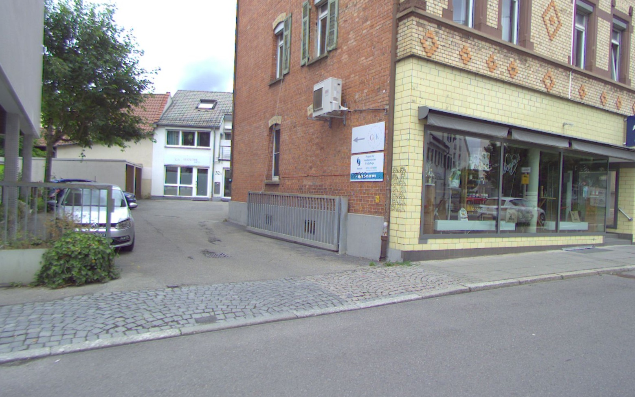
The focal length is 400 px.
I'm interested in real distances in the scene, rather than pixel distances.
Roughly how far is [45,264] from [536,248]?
10.7 metres

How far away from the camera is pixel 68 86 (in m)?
17.8

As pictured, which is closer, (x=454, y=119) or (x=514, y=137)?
(x=454, y=119)

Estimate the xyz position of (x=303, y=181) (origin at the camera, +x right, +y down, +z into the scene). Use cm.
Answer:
(-44, -48, 1172)

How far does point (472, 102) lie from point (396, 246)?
3664 millimetres

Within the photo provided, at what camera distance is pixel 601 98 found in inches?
486

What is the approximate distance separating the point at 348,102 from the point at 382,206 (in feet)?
9.18

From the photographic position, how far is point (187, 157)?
29.5 meters

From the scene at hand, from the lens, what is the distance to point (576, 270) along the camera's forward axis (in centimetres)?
812

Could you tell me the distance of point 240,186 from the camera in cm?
1600

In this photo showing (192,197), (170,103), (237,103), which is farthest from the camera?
(170,103)

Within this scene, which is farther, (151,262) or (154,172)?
(154,172)

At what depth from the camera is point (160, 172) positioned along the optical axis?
2940 cm

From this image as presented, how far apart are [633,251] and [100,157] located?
24.6 m

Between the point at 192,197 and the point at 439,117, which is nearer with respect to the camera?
the point at 439,117

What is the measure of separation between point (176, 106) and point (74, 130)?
1334cm

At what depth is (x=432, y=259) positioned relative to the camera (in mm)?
8409

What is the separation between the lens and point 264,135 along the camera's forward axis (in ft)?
46.3

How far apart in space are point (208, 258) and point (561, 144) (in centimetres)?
961

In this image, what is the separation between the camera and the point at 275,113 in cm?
1330

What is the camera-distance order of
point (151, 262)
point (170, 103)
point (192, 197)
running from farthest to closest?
point (170, 103) → point (192, 197) → point (151, 262)

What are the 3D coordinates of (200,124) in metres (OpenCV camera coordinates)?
(-8.70, -5.30, 29.34)

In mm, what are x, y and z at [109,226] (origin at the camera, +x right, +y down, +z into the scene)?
(-4416, 569, 8335)
